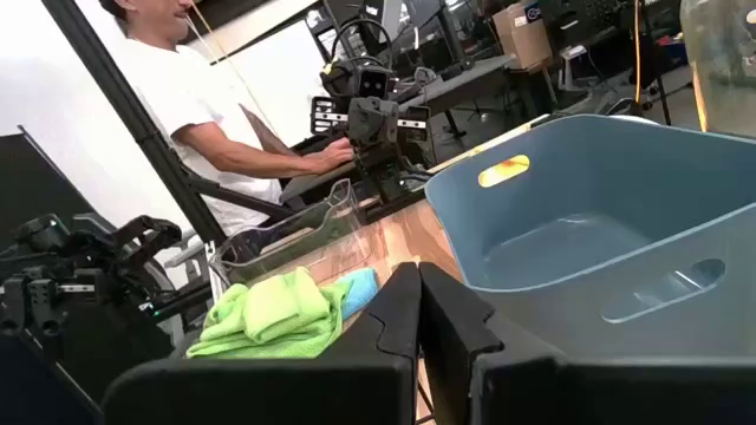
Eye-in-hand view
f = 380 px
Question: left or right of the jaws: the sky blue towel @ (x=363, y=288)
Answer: Going by the photo, left.

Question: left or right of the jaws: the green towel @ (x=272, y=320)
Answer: Going by the photo, left.

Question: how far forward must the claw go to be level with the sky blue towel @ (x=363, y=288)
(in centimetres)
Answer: 34.2 cm from the fingertips.

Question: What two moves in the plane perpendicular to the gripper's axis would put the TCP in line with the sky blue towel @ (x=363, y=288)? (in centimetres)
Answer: Go 4.1 cm left and 21.4 cm down.

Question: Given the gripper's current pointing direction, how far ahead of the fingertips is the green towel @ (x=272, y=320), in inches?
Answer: Roughly 10.8 in.

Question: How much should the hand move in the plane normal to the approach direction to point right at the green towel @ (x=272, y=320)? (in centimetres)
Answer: You'd move 14.2 cm left and 21.5 cm down.

